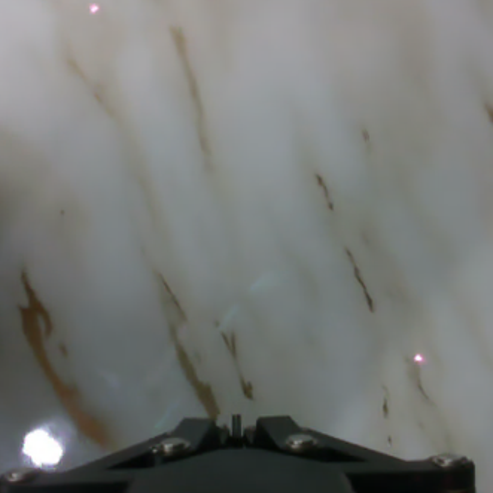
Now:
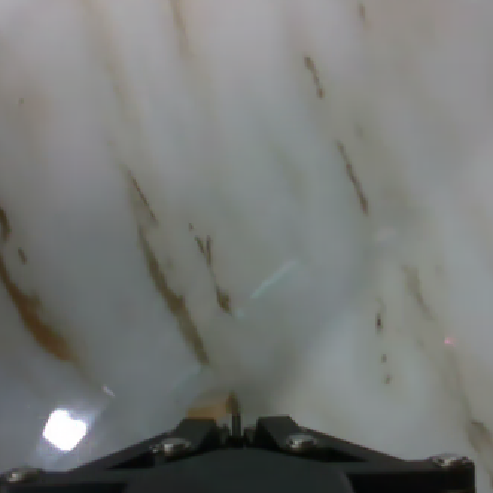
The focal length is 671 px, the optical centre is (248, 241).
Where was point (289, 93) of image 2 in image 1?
[302, 206]
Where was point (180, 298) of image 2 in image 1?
[208, 387]
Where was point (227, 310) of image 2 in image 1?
[249, 397]
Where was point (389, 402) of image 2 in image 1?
hidden
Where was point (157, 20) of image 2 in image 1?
[183, 140]
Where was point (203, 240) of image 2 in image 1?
[228, 335]
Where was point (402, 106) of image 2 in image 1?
[402, 218]
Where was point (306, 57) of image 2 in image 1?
[317, 175]
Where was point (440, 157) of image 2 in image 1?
[435, 263]
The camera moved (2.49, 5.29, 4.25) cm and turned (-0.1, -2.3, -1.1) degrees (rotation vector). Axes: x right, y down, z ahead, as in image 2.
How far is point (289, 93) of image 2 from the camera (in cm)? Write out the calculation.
Same point in image 1: (302, 206)
Lens distortion: small
Without the rotation = (302, 206) rotated by (0.1, 2.3, 1.1) degrees = (330, 206)
Parallax in y = 206 - 93 = 113 px
Pixels from centre = 206 - 241 = -35 px
Depth = (focal length · move down - pixels from centre · move ahead) / parallax = (671 · 5.29 - (-35) · 4.25) / 113 = (3549.59 - (-148.75)) / 113 = 3698.34 / 113 = 32.7 cm
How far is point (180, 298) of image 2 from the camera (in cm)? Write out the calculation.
Same point in image 1: (208, 387)
Lens distortion: small
Without the rotation = (208, 387) rotated by (0.1, 2.3, 1.1) degrees = (232, 385)
Parallax in y = 385 - 298 = 87 px
Pixels from centre = 385 - 241 = 144 px
Depth = (focal length · move down - pixels from centre · move ahead) / parallax = (671 · 5.29 - 144 · 4.25) / 87 = (3549.59 - 612) / 87 = 2937.59 / 87 = 33.8 cm
